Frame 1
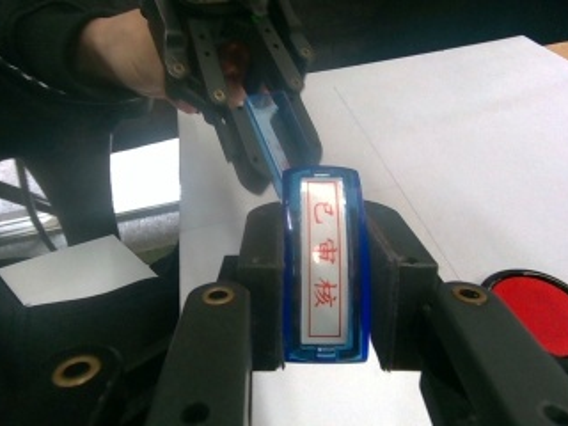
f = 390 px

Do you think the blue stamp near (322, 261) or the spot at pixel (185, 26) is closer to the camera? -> blue stamp near (322, 261)
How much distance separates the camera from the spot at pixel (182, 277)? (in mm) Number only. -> 297
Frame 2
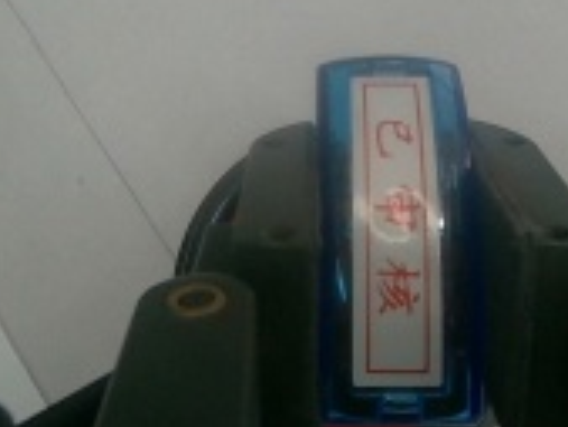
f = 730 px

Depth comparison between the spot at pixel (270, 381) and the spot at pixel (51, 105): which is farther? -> spot at pixel (51, 105)
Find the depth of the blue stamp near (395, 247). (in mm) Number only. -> 85
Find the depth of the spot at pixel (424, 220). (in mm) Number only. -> 86
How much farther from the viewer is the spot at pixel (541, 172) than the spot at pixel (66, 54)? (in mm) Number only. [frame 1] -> 61
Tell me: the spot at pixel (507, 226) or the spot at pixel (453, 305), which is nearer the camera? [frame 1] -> spot at pixel (453, 305)
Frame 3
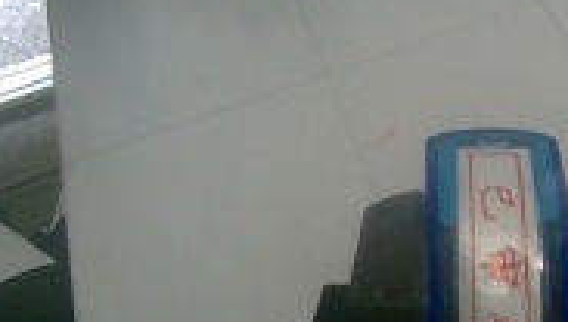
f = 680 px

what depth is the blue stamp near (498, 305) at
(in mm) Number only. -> 79
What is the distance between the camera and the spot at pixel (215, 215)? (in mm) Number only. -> 246
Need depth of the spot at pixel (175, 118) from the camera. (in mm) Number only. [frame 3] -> 278
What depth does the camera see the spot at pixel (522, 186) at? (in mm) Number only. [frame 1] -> 333
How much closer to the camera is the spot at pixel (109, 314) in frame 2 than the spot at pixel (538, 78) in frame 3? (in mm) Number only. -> 88
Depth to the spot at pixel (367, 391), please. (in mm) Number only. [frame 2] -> 86
